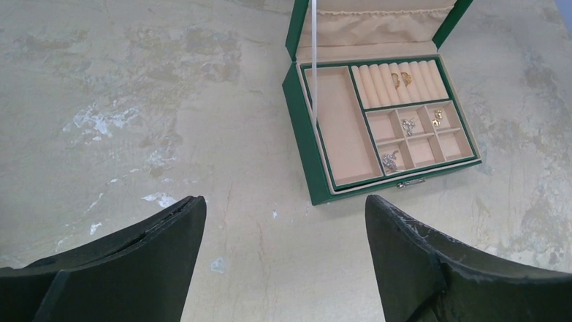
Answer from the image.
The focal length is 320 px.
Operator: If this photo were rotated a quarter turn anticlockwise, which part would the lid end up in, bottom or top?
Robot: Top
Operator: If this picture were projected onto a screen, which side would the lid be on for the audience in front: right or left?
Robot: Right
